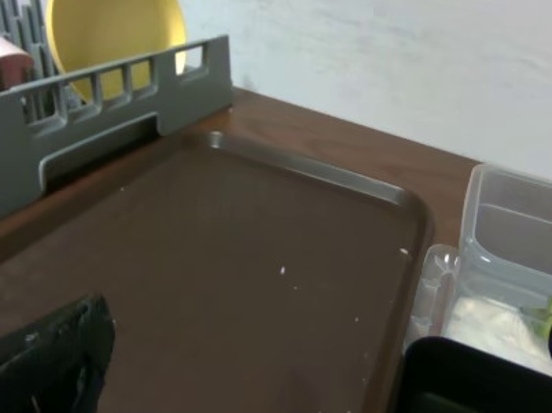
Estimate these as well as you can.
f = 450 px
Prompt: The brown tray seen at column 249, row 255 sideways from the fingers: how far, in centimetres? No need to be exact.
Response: 6 centimetres left

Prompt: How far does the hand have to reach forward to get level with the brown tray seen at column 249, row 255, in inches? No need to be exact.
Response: 9 inches

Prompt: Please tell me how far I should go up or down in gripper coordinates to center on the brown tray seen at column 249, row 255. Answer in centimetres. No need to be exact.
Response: 15 centimetres down

